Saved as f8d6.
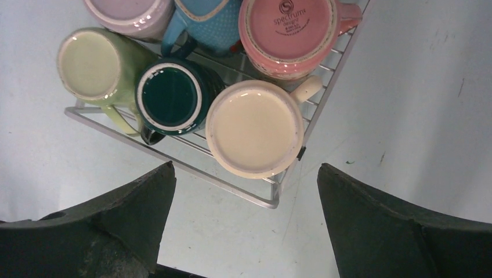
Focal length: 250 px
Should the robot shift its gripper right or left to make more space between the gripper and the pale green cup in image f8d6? right
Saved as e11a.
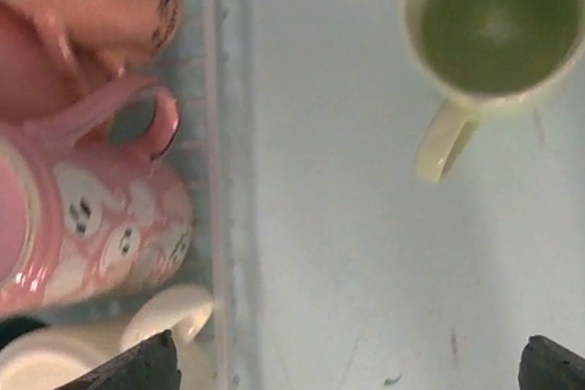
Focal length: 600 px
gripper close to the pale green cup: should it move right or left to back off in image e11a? left
